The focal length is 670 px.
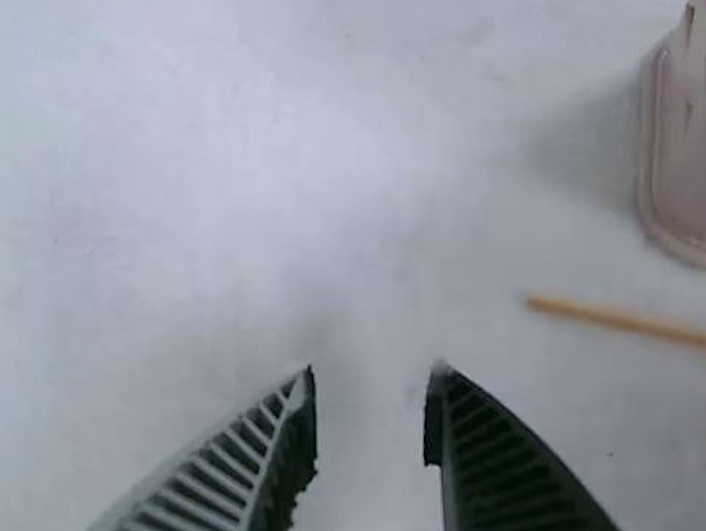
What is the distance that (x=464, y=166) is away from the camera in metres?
0.19

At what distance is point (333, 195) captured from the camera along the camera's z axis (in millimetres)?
190

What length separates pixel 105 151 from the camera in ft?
0.67

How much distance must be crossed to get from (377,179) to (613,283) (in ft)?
0.22

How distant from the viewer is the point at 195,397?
18.2cm

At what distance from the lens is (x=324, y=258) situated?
0.609 ft

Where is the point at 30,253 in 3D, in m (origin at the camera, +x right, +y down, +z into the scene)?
(-0.096, -0.004, 0.198)

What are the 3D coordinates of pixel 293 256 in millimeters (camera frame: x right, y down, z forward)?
(-17, -2, 187)

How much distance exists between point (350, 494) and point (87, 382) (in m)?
0.08

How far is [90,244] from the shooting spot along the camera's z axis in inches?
7.72

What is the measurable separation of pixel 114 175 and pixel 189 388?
0.226 ft

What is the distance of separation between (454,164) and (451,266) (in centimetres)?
2.9

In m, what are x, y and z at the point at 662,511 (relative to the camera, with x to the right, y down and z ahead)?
(0.072, 0.057, 0.159)

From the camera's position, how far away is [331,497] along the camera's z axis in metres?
0.17

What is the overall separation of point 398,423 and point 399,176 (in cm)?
6.7

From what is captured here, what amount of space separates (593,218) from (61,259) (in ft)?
0.49

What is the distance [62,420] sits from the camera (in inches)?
7.31

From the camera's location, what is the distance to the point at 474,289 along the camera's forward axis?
0.583ft
